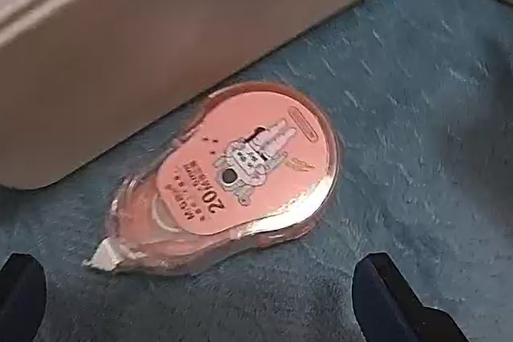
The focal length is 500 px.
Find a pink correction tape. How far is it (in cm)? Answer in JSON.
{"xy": [248, 176], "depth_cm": 13.4}
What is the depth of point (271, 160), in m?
0.135
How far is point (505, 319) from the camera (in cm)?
12.4
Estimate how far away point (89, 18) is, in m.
0.090
